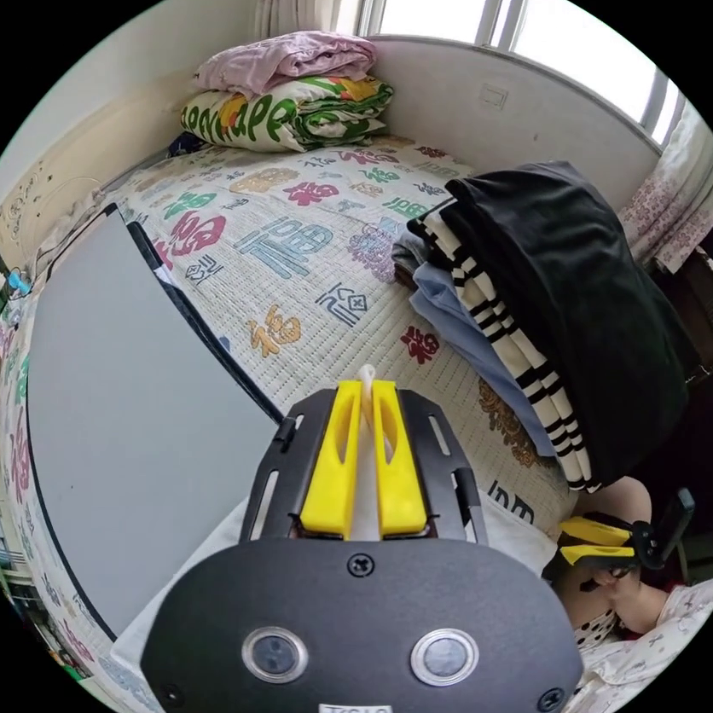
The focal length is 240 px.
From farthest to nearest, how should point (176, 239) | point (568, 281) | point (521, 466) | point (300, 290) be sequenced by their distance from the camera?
point (176, 239), point (300, 290), point (521, 466), point (568, 281)

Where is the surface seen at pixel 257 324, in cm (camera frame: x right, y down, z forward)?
(-15.2, -5.1, 35.3)

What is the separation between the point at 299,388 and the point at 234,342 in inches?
5.08

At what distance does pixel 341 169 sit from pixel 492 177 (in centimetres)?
67.5

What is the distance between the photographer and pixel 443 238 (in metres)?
0.258

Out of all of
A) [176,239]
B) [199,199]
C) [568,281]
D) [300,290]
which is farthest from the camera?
[199,199]

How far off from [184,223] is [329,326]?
55.9 centimetres

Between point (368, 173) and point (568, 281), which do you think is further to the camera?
point (368, 173)

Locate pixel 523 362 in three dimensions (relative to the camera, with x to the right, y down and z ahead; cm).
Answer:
(20.4, 0.4, 25.2)

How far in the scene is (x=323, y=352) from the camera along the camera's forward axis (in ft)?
1.111

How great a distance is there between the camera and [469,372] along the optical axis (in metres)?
0.341

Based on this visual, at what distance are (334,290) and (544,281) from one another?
306 mm

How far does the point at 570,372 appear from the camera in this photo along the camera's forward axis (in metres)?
0.204

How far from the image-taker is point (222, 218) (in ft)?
1.664

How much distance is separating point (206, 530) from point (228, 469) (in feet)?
0.275

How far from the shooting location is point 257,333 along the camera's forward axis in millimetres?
345

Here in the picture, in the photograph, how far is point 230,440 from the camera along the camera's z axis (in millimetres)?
258

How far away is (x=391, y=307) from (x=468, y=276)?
14.7 cm

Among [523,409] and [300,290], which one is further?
[300,290]

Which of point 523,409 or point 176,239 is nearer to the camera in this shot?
point 523,409

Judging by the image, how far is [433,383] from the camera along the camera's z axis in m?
0.330

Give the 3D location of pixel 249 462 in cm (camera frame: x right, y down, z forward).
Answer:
(-12.7, 12.2, 24.9)

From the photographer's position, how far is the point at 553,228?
206mm
